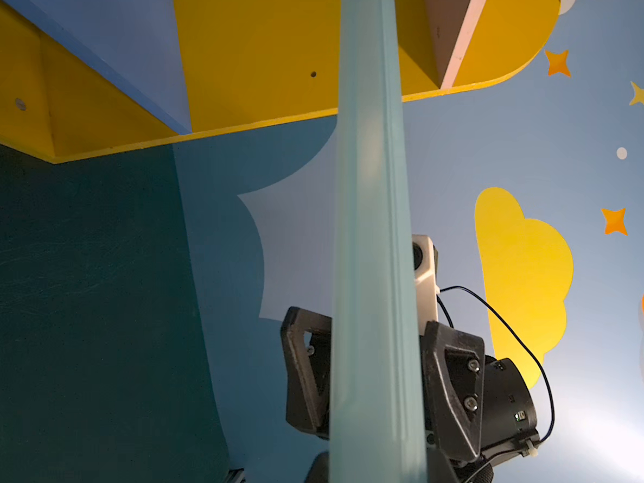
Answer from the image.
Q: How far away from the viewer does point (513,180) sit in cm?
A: about 64.5 cm
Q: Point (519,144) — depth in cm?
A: about 64.6 cm
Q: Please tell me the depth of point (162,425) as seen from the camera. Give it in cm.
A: about 51.3 cm
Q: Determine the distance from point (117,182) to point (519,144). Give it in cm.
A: about 65.2 cm
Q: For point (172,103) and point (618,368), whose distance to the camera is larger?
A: point (618,368)
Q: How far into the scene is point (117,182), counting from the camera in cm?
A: about 51.8 cm
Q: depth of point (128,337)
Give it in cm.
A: about 48.2 cm
